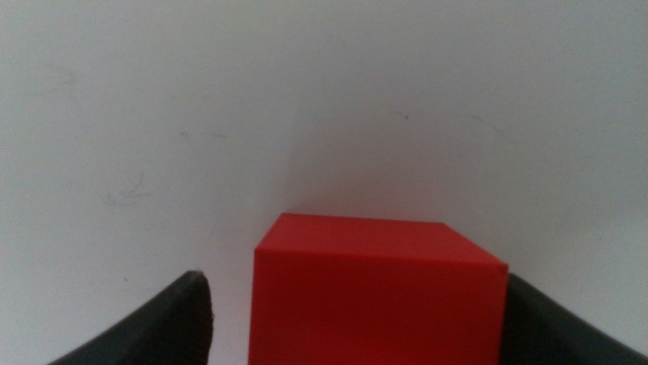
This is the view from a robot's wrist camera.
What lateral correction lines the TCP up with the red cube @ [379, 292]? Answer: 6 mm to the right
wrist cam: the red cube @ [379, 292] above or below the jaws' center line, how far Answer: 17 mm up
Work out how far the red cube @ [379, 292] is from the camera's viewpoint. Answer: Approx. 95 mm
